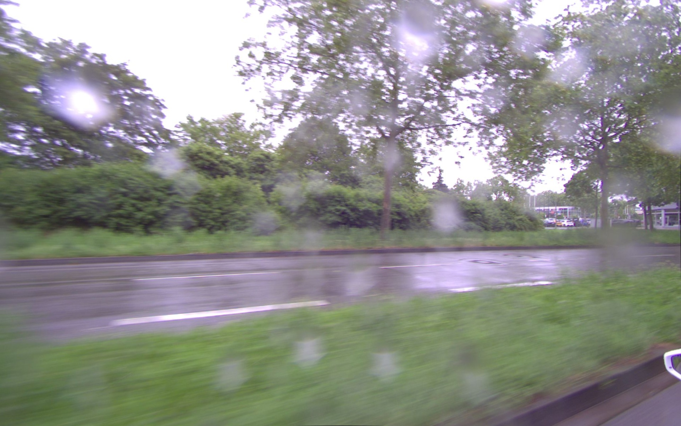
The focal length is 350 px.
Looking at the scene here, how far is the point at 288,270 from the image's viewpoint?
12.7 m

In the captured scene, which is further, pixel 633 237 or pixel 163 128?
pixel 163 128

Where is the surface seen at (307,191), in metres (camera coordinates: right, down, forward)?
(-2.36, -1.51, 23.24)

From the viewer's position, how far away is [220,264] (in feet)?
37.3

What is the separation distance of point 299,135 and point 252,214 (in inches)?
289

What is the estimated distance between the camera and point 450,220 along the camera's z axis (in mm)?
29533

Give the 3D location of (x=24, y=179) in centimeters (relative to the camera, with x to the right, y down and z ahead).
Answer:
(-1450, -156, 1591)

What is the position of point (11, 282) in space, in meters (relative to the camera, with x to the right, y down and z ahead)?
(-9.00, 1.74, 9.47)

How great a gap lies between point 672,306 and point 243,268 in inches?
420

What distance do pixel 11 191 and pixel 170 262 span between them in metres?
10.9

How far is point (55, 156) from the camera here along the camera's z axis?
81.2 ft

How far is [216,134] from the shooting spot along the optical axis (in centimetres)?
3158

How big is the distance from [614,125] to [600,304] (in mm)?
20159

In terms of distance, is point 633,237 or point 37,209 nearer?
point 37,209

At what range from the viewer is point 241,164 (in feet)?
92.0

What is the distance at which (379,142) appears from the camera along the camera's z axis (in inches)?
804

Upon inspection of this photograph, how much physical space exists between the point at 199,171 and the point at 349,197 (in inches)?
392

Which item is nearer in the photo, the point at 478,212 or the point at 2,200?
the point at 2,200

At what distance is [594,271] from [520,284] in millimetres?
1969

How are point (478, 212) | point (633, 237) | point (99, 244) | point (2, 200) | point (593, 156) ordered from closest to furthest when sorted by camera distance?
point (99, 244)
point (2, 200)
point (633, 237)
point (593, 156)
point (478, 212)

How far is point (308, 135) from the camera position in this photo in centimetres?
1471

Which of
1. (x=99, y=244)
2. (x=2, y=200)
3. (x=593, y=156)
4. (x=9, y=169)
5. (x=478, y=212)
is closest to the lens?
(x=99, y=244)

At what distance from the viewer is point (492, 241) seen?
645 inches
